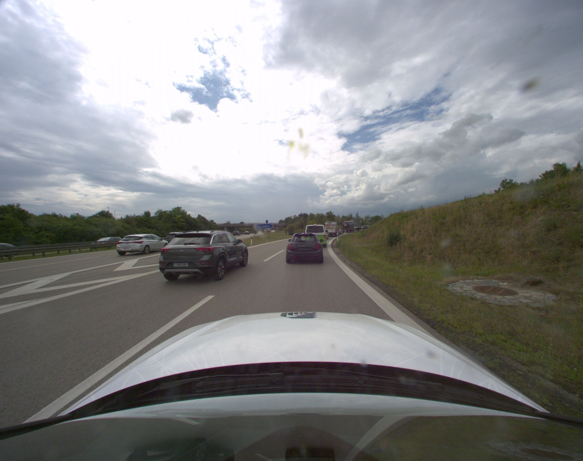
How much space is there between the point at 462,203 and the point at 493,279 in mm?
11875

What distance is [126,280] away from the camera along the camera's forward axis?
23.3ft

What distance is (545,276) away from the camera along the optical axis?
5325 mm

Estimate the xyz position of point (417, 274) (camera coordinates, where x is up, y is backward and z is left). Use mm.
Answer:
(-1389, -6783, -3777)

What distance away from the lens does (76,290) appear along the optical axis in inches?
232

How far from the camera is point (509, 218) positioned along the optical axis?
8.81 m

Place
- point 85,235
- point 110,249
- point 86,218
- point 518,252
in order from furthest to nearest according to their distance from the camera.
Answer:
1. point 86,218
2. point 85,235
3. point 110,249
4. point 518,252

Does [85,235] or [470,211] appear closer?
[470,211]

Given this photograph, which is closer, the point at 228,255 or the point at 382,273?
the point at 382,273

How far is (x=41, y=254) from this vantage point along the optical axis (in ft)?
60.9

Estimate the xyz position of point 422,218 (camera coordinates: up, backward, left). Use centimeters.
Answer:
(81, -1701, -986)

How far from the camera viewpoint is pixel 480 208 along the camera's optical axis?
11.4 metres

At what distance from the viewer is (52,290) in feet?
19.4

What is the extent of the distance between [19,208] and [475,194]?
65.0 meters

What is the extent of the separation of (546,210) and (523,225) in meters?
0.95

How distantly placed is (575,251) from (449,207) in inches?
412

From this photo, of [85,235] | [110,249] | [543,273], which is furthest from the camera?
[85,235]

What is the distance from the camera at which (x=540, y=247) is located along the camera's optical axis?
660cm

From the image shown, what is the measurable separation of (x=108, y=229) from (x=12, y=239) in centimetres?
1967

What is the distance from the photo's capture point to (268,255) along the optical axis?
13.4 metres

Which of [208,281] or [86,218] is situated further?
[86,218]

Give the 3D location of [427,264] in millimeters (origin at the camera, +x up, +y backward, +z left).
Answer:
(-1569, -9923, -6019)

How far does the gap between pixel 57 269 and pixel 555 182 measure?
21.5 meters
